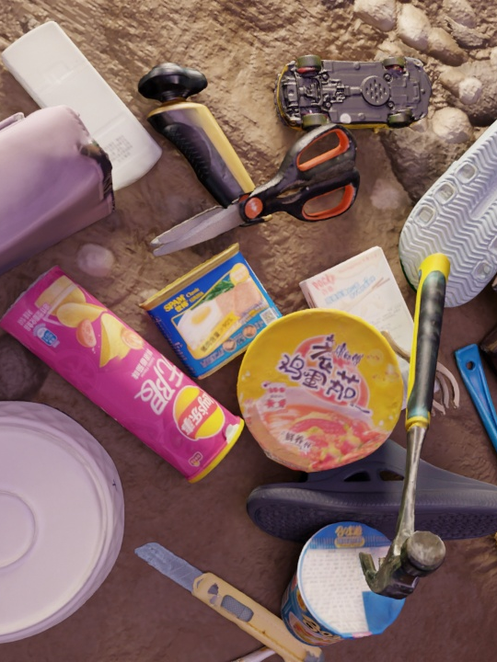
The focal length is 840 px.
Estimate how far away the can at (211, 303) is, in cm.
76.0
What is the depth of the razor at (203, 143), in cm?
76.8
